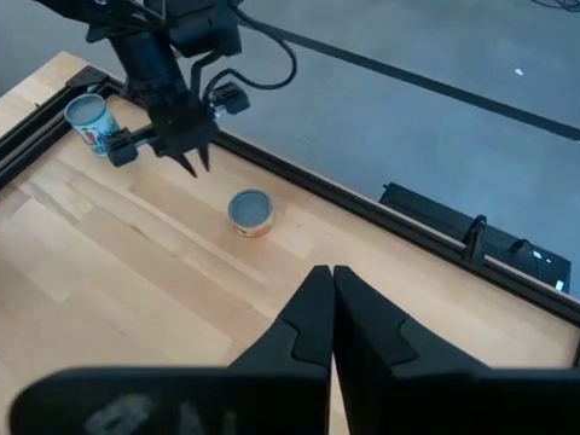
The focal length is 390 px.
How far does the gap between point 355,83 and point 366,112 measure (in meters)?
0.195

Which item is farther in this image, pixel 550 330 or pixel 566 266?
pixel 566 266

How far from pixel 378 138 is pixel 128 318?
142.9 cm

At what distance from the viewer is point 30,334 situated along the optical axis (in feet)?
1.737

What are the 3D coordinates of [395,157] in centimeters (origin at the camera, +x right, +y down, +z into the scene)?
(45.2, -25.5, 166.8)

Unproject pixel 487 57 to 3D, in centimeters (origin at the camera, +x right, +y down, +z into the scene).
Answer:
(98.3, -79.6, 192.2)

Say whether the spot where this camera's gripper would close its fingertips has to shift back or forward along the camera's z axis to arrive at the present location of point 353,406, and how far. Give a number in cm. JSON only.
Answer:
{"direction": "back", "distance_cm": 2.8}

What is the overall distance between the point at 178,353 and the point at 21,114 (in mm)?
571

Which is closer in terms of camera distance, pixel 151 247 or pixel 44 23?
pixel 151 247

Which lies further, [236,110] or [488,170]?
[488,170]

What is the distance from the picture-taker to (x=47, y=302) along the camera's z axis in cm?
54.9

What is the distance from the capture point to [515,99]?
1.776 metres

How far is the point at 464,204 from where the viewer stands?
1532mm

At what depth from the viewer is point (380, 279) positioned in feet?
1.743

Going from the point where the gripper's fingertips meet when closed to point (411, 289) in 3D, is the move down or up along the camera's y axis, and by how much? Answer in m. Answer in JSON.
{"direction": "down", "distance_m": 0.078}

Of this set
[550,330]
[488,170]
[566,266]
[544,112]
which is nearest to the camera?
[550,330]

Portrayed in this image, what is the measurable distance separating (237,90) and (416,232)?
12.15 inches

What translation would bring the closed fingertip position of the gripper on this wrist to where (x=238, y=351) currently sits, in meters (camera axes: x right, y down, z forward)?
(-0.076, 0.152, 0.389)

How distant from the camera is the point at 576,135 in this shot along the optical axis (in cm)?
165.6

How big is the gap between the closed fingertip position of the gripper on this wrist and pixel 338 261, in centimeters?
44.6

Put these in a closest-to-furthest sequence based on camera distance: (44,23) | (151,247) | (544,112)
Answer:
1. (151,247)
2. (544,112)
3. (44,23)

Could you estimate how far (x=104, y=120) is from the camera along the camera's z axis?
0.623 m

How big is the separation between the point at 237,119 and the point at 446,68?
41.49 inches

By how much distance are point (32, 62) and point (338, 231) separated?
7.889 feet

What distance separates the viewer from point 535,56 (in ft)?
6.235

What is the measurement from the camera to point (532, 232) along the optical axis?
145.4 centimetres

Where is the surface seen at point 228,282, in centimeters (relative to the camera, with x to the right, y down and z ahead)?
(-8.4, 9.0, 54.6)
